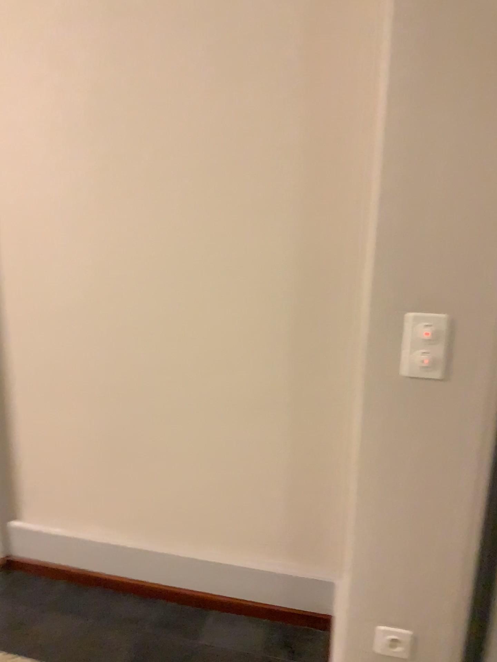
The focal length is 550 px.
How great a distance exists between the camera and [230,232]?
169 centimetres

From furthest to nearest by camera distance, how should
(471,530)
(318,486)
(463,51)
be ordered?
(318,486)
(471,530)
(463,51)

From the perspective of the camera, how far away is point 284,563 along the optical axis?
1912mm

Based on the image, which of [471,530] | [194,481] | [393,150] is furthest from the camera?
[194,481]

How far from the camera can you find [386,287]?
1170mm

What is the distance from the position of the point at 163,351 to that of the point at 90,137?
2.35 feet

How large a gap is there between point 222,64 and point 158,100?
220mm

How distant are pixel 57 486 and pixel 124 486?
284mm

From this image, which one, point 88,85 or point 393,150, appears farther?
point 88,85

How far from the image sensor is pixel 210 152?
5.40ft

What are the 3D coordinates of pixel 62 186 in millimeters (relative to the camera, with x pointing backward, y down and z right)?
(-1765, -441, -594)

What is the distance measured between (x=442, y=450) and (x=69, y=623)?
4.76 feet

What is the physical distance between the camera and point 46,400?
77.8 inches

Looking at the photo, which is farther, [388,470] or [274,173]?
[274,173]

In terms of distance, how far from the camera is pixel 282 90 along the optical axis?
5.13 ft

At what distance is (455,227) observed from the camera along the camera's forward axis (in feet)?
3.62

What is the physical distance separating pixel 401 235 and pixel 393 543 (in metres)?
0.73

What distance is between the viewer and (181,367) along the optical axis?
6.03 ft

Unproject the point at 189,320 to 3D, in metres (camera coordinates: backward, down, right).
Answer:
(-1.79, -0.01, -0.19)

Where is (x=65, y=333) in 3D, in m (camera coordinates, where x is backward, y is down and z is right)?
(-1.89, 0.03, -0.63)

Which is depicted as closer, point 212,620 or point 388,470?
point 388,470

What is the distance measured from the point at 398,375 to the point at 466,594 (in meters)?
0.56

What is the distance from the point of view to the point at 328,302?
1.68 m
